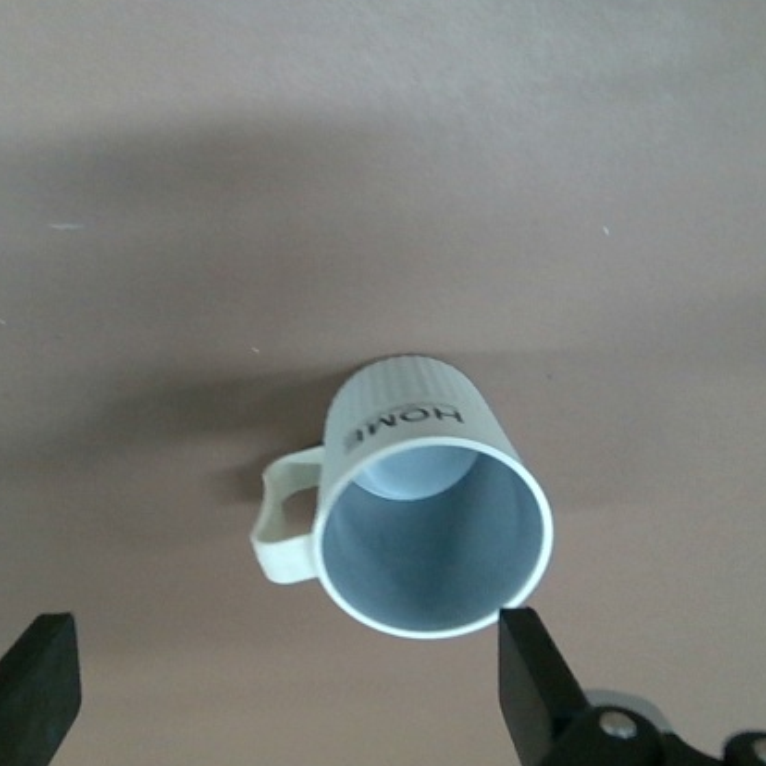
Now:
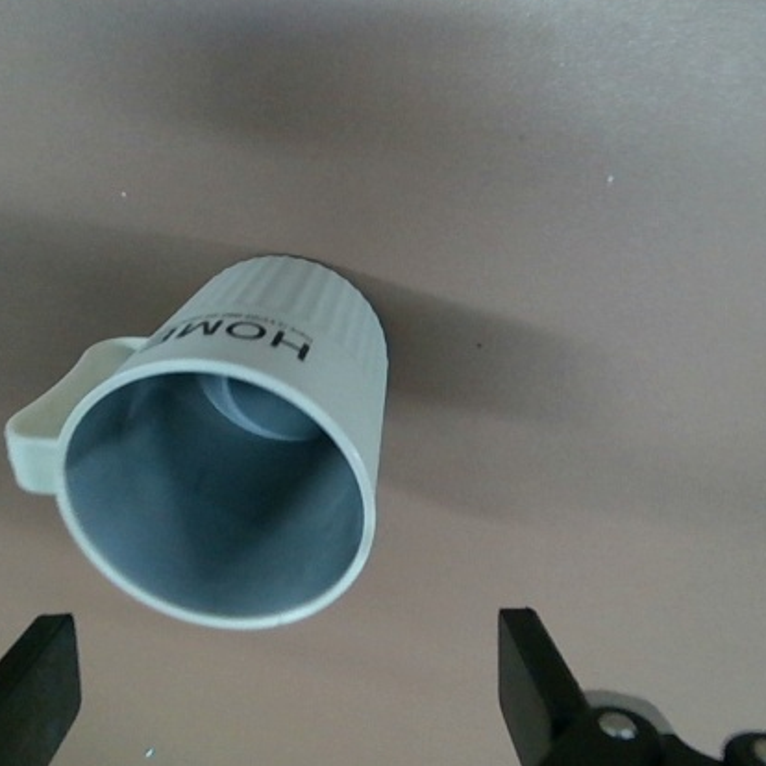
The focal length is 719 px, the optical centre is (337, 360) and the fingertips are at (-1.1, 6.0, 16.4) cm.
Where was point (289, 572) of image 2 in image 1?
[490, 580]
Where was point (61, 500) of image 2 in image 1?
[324, 579]
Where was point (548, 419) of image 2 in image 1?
[625, 416]
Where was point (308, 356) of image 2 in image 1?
[462, 418]
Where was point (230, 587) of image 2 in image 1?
[452, 606]
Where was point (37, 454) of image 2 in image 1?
[287, 552]
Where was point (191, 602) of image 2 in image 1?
[431, 625]
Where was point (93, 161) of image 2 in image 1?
[227, 334]
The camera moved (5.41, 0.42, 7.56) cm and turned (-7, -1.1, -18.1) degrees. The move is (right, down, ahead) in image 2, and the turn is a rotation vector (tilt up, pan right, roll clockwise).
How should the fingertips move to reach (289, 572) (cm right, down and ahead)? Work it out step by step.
In image 1: (490, 580)
Lens distortion: small
Corrected for the turn = (490, 580) rotated by (7, 1.1, 18.1) degrees = (439, 526)
Parallax in x = 439 - 289 = 150 px
Pixels from centre = 439 - 337 = 102 px
Depth = (focal length * move right - pixels from centre * move ahead) / parallax = (719 * 5.41 - 102 * 7.56) / 150 = (3889.79 - 771.12) / 150 = 3118.67 / 150 = 20.8 cm
Right of the camera = (x - centre x) * depth / focal length = (289 - 337) * 20.8 / 719 = -1.4 cm
Down from the camera = (y - centre y) * depth / focal length = (572 - 360) * 20.8 / 719 = 6.1 cm
From the fingertips = (right, down, depth) - fingertips = (-1.4, 6.1, 20.8) - (-1.1, 6.0, 16.4) = (-0.3, 0.1, 4.4) cm
Would the fingertips close on that exact spot? no
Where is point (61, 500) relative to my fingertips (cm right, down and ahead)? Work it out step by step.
In image 1: (324, 579)
Lens distortion: small
Corrected for the turn = (324, 579) rotated by (7, 1.1, 18.1) degrees = (286, 475)
Parallax in x = 286 - 61 = 225 px
Pixels from centre = 286 - 337 = -51 px
Depth = (focal length * move right - pixels from centre * move ahead) / parallax = (719 * 5.41 - (-51) * 7.56) / 225 = (3889.79 - (-385.56)) / 225 = 4275.35 / 225 = 19.0 cm
Right of the camera = (x - centre x) * depth / focal length = (61 - 337) * 19.0 / 719 = -7.3 cm
Down from the camera = (y - centre y) * depth / focal length = (500 - 360) * 19.0 / 719 = 3.7 cm
From the fingertips = (right, down, depth) - fingertips = (-7.3, 3.7, 19.0) - (-1.1, 6.0, 16.4) = (-6.2, -2.3, 2.6) cm
Would the fingertips close on that exact spot? no
